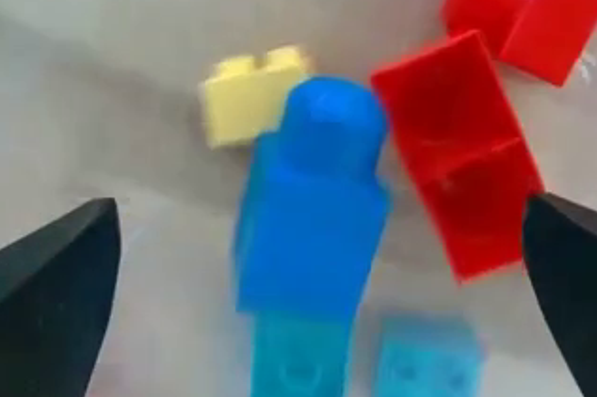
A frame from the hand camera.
1. Is the red block at (458,132) small enough across to fit between gripper fingers set to 7.2 cm? True or false?
true
2. which way does the red block at (458,132) need to move to get to the light blue block at (304,347)? left or right?
left
3. In the image, should the red block at (458,132) move up or down to reach the light blue block at (304,347)?
down
